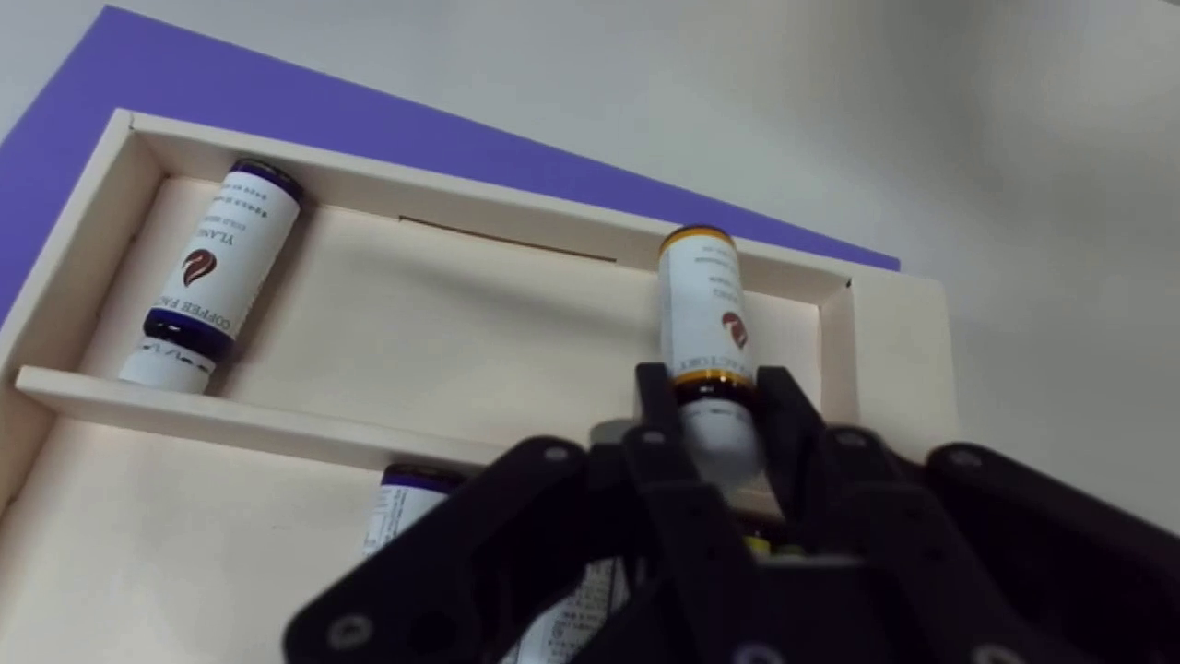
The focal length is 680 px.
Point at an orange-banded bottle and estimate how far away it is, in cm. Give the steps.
Pixel: (702, 324)
Endpoints: (666, 364), (750, 352)
Size in pixels = sqrt((750 - 666)^2 + (364 - 352)^2) = 85 px
Physical size: about 2.2 cm
Distance = focal length * physical size / size in pixels = 680 * 2.2 / 85 = 17.6 cm
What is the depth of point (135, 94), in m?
0.247
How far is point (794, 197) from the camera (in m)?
0.285
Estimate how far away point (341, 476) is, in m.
0.209
